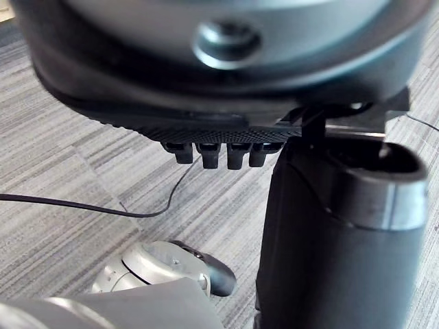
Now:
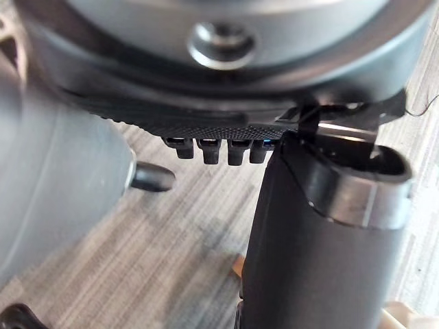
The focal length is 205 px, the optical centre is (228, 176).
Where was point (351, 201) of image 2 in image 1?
moved
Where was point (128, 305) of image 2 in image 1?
out of view
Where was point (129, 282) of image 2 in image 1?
out of view
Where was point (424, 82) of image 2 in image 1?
out of view
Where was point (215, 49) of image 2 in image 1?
moved
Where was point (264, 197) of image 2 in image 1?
on the gripper
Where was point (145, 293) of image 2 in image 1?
out of view
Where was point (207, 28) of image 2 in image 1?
moved
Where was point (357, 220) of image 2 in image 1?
moved
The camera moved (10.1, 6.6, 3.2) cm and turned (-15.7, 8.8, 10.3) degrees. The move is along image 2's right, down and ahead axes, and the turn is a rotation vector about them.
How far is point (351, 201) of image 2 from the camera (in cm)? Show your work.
Match in image 1: it moved, so can't triangulate
Estimated depth ≈ 4.1 cm
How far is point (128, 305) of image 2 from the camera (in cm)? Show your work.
Match in image 1: out of view, so can't triangulate
Estimated depth ≈ 49.9 cm
